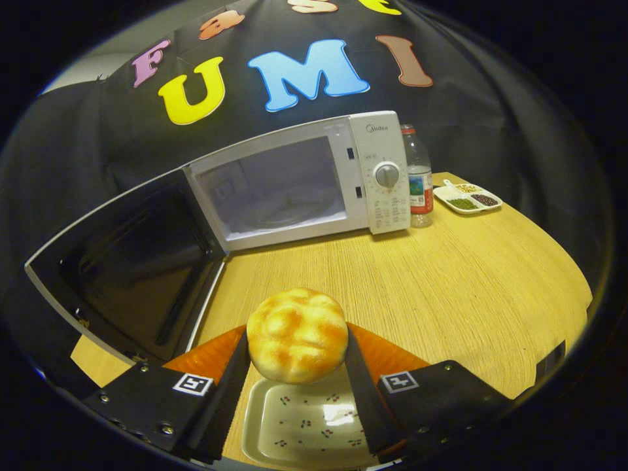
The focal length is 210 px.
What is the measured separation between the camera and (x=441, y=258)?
0.933 ft

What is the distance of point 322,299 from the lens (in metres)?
0.132

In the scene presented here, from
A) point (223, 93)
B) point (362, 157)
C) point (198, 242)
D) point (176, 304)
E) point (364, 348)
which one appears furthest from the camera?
point (223, 93)

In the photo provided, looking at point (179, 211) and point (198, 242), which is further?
point (198, 242)

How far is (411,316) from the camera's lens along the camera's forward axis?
0.710 ft

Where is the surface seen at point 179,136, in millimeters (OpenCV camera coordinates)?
(-492, -437, 605)

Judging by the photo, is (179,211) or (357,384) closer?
(357,384)

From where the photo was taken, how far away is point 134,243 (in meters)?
0.193

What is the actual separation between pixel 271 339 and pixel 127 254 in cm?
20.8

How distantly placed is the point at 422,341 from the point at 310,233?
28.8 centimetres

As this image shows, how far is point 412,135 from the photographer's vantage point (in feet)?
0.967

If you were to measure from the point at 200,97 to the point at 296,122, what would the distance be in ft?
1.266

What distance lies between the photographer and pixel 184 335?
218 millimetres

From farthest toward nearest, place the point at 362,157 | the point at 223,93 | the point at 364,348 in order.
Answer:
1. the point at 223,93
2. the point at 362,157
3. the point at 364,348

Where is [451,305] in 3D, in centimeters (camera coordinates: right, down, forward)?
(16.9, 9.4, 20.8)

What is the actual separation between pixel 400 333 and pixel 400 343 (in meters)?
0.014

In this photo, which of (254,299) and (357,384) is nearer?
(357,384)

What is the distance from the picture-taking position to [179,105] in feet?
1.761

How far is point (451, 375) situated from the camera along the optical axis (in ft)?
0.180

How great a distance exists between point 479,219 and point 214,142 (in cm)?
81.0

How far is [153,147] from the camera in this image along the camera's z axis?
613 millimetres

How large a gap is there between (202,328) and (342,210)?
1.137 feet

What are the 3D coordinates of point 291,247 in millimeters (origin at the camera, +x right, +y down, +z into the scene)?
(-44, 27, 413)
